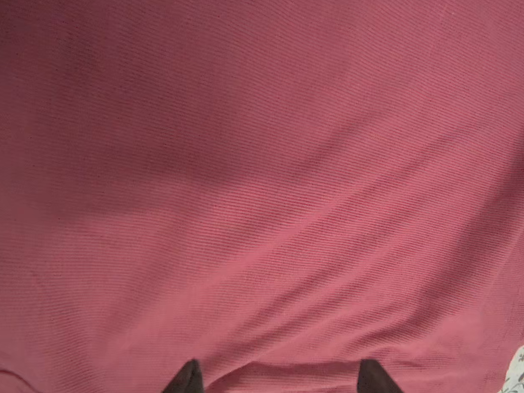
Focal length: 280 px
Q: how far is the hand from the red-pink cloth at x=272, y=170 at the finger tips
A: About 97 mm.
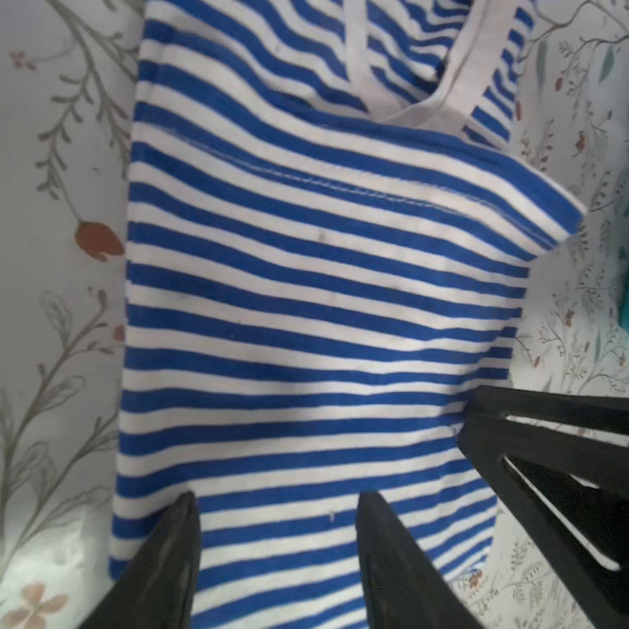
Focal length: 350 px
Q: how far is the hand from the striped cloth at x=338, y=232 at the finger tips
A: About 79 mm.
